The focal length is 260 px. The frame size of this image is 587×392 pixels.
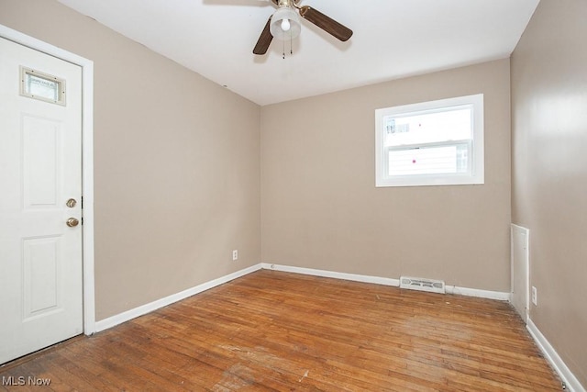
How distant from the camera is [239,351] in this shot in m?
1.93

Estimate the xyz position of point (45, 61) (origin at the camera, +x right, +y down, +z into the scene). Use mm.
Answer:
(-1823, -984, 1936)

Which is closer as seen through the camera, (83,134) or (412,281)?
(83,134)

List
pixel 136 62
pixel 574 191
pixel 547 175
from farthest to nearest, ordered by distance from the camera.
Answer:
pixel 136 62
pixel 547 175
pixel 574 191

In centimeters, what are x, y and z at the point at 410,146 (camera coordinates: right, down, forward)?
(145, -61, 327)

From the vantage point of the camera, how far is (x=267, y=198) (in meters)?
4.23

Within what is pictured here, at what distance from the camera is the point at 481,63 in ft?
9.53

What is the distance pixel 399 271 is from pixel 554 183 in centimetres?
190

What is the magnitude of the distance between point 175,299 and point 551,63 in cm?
380

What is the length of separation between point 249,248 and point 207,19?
2.89 m

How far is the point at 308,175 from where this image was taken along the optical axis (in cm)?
390

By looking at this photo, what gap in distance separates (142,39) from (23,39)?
89cm

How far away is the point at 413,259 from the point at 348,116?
204cm

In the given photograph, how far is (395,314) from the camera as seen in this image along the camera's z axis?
252 centimetres

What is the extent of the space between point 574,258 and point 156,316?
3.19 metres

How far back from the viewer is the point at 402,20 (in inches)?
87.4

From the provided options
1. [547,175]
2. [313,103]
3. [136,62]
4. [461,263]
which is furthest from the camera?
[313,103]

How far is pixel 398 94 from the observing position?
3318 millimetres

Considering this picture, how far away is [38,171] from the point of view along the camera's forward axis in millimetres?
1916

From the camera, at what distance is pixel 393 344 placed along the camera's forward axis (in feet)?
6.56

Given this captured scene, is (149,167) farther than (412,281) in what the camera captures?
No

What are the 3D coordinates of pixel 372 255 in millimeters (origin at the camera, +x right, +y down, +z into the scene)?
(1039, 780, 3449)
